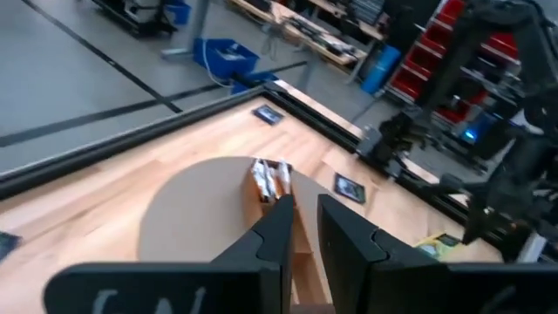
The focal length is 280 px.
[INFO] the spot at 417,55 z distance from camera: 3.72 meters
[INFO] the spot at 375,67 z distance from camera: 3.83 meters
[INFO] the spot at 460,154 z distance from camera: 3.59 meters
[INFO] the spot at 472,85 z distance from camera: 3.31 meters
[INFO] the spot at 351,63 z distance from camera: 1.95 meters
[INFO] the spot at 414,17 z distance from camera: 3.61 meters
